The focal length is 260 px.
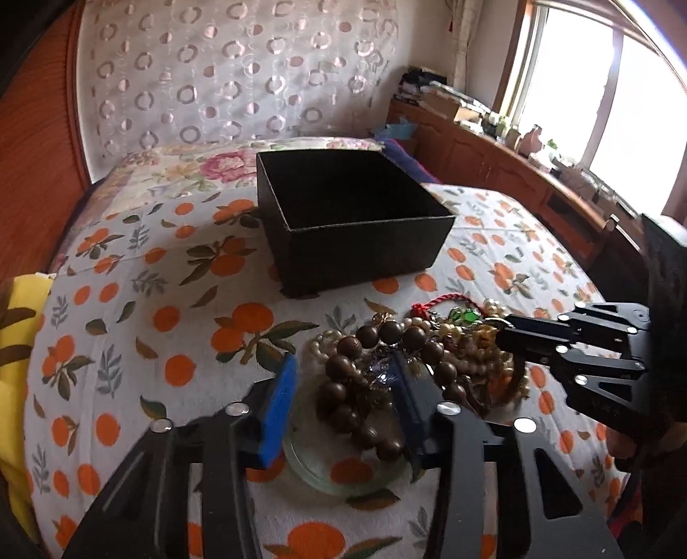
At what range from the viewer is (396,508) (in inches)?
3.98

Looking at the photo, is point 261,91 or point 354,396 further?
point 261,91

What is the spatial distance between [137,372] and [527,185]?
4.989 feet

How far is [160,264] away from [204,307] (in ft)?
0.22

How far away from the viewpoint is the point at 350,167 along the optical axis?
9.74 inches

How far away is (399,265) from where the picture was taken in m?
0.20

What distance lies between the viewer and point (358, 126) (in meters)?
1.86

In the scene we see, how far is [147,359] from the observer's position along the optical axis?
0.13 m

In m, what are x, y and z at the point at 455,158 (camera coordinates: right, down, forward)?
(0.719, -0.852, 1.418)

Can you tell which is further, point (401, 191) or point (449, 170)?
point (449, 170)

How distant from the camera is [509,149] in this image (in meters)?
1.18

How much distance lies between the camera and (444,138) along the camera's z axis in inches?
56.94

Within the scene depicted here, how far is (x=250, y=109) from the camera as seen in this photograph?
58.60 inches

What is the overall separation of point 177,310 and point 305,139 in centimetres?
127.3

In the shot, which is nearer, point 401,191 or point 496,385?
point 496,385

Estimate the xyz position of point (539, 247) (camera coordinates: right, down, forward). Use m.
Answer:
(0.288, -0.066, 0.304)

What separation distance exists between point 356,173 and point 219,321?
194 millimetres
